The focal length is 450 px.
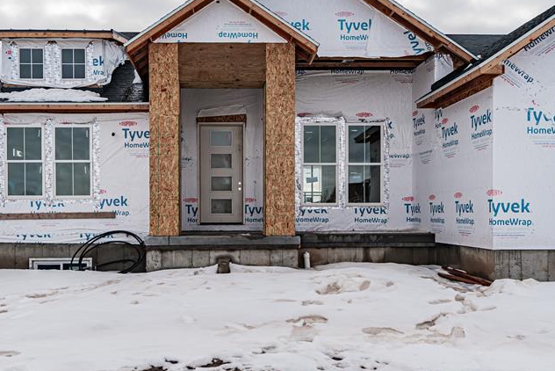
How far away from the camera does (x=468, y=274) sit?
28.5 feet

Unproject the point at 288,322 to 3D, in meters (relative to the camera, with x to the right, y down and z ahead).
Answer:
(0.13, 1.68, 5.43)

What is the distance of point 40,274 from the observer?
329 inches

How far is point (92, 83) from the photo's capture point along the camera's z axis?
34.1ft

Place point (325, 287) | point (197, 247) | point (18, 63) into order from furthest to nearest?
point (18, 63), point (197, 247), point (325, 287)

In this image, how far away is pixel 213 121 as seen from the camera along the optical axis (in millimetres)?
11390

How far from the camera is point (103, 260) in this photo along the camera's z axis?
381 inches

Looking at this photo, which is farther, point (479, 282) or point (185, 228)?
point (185, 228)

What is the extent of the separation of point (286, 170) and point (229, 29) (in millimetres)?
2925

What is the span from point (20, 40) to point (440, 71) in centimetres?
950

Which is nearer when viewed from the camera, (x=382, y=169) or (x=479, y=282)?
(x=479, y=282)

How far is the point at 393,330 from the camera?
203 inches

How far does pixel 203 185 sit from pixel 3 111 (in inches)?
189

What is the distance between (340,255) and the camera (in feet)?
31.5

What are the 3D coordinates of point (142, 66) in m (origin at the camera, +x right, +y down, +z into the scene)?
(-2.89, -2.52, 9.58)

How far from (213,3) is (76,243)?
5853 mm

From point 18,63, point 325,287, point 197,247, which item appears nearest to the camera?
point 325,287

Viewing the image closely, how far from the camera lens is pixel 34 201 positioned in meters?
9.71

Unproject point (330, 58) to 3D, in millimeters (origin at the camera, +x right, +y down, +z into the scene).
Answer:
(1134, -2760, 10227)

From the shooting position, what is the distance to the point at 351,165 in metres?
10.9

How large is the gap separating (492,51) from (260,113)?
509 cm

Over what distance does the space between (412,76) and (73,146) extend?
26.4 feet

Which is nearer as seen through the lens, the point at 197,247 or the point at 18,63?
the point at 197,247
